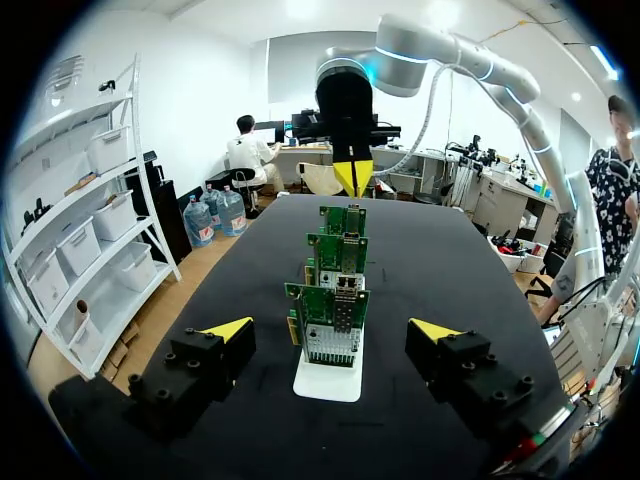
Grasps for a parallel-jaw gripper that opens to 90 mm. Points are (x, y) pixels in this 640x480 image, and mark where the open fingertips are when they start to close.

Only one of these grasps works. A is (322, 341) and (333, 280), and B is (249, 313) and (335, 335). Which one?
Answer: A

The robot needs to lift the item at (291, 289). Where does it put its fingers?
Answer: [[279, 297], [375, 310]]

